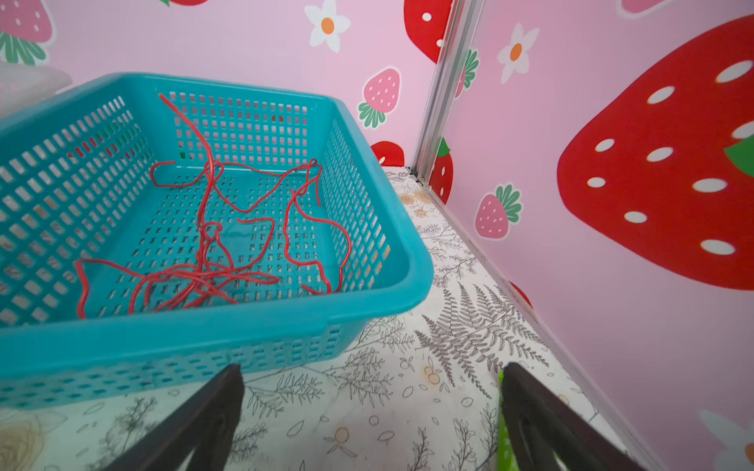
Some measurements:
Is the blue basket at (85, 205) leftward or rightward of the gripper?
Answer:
Left.
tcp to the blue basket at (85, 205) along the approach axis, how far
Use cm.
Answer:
13.9 cm.
